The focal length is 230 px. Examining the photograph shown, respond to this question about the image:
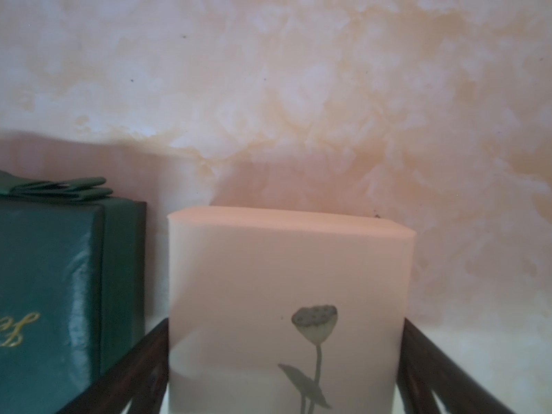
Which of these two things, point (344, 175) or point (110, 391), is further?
point (344, 175)

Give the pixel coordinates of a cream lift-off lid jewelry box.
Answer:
[285, 273]

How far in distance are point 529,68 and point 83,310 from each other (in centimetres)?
21.2

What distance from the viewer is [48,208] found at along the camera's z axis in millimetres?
81

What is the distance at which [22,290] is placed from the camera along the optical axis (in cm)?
8.5

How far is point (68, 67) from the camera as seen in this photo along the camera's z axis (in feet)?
0.36

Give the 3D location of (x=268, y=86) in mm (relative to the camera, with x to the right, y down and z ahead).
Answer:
(-3, -54, 109)

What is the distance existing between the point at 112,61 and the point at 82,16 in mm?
23

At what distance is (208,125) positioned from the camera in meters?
0.11

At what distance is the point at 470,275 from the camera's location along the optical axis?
0.12m

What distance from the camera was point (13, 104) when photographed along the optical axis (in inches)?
4.48

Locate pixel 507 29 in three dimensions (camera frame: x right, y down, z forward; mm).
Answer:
(108, -77, 103)

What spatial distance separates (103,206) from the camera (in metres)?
0.09

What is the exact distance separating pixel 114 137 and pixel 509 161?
0.633 feet

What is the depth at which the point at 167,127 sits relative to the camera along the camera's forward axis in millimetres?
113

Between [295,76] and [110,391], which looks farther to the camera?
[295,76]

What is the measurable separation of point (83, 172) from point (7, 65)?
2.27 inches
